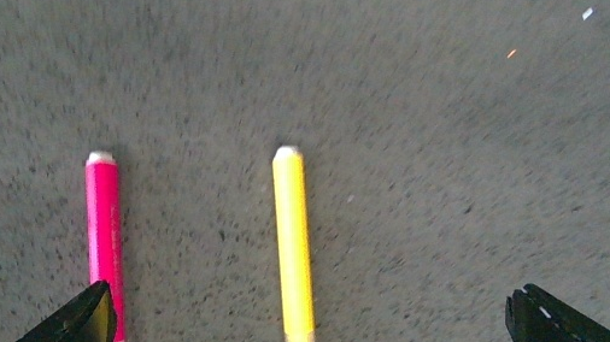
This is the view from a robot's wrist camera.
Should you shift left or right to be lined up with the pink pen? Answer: left
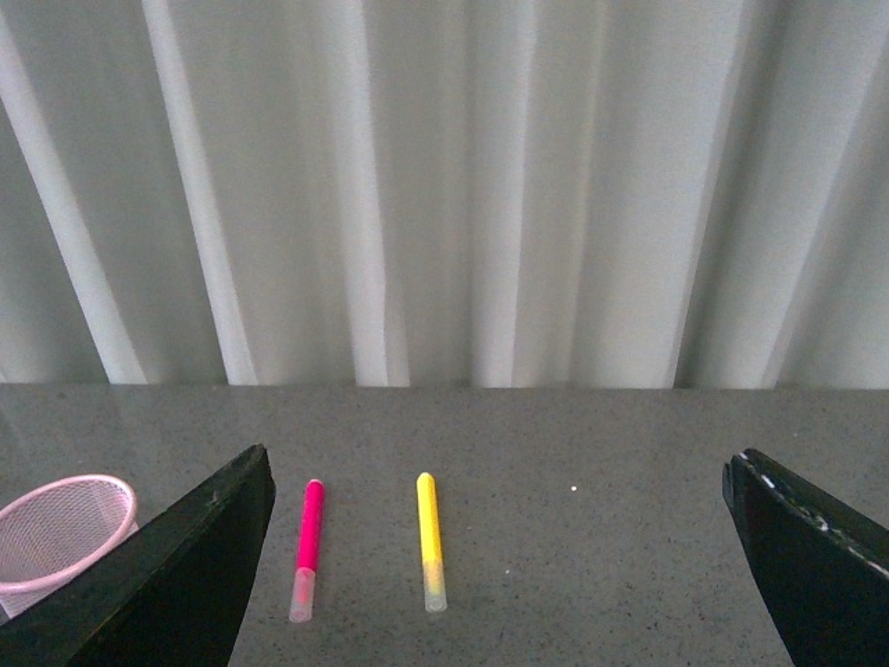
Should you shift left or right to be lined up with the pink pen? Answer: left
